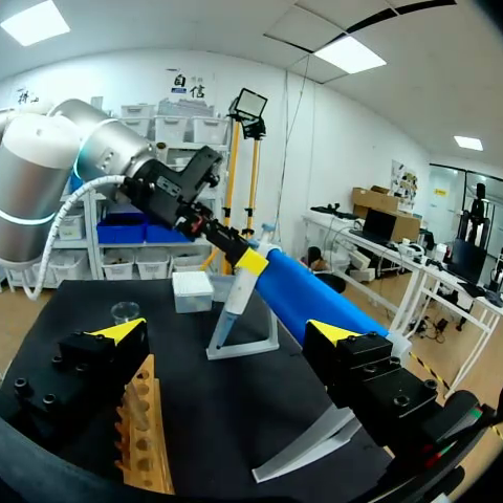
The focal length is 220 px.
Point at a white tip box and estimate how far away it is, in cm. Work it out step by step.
Pixel: (194, 290)
Opposite edges: (174, 293), (212, 289)
Size in pixels = √((212 − 174)² + (293 − 289)²) = 38 px
True size ≈ 10.4 cm
Distance from the camera = focal length × true size ÷ size in pixels = 220 × 10.4 ÷ 38 = 60.2 cm
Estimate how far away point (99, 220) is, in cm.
178.2
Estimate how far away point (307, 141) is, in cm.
248.9
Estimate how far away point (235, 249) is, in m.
0.231
